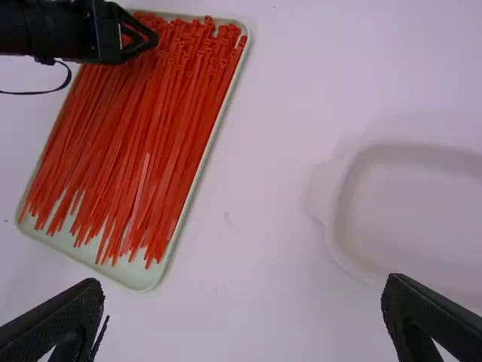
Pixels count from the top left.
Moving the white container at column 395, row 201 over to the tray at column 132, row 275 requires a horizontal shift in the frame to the left.
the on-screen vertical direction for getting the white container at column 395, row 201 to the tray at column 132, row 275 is down
